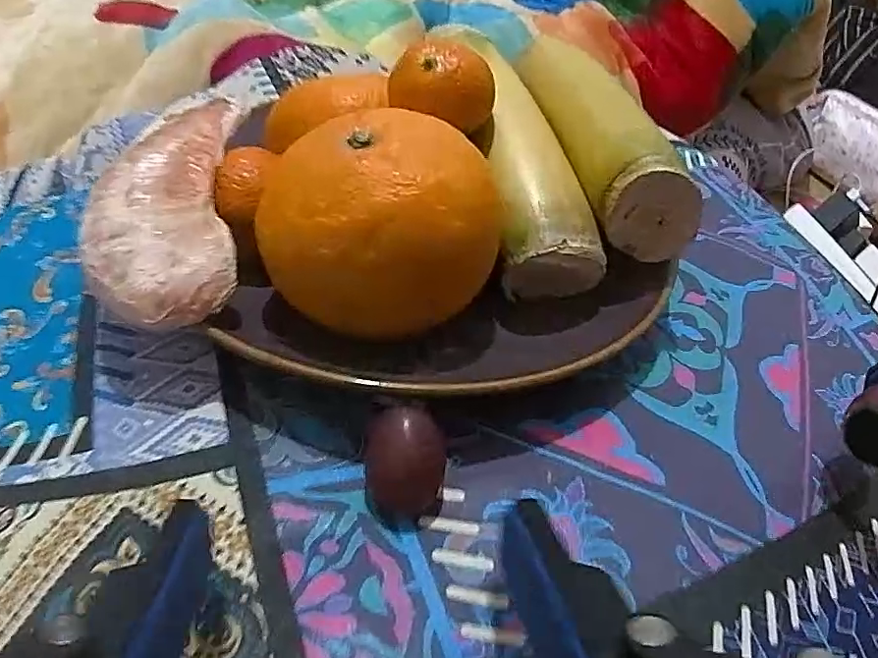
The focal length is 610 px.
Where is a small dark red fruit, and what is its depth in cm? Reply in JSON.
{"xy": [403, 454], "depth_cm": 14.0}
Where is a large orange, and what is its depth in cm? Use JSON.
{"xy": [381, 210], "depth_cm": 13.7}
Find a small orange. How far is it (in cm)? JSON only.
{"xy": [441, 77], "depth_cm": 16.4}
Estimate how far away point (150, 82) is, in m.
0.379
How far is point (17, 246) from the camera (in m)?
0.215
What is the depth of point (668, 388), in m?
0.173
